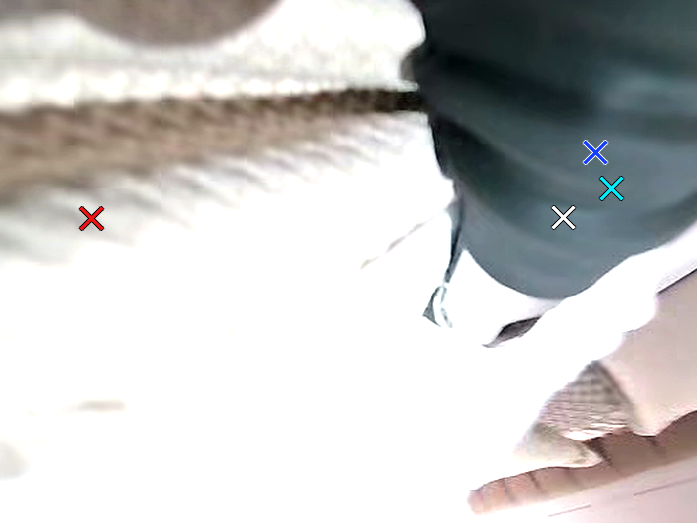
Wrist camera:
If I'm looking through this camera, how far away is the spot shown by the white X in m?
Around 0.095 m.

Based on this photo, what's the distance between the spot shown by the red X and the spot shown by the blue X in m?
Around 0.089 m.

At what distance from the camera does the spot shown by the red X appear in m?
Around 0.074 m.

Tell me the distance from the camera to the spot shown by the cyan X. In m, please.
Around 0.084 m.

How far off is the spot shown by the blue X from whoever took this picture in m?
Around 0.075 m.

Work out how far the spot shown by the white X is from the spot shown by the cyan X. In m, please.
Around 0.013 m.

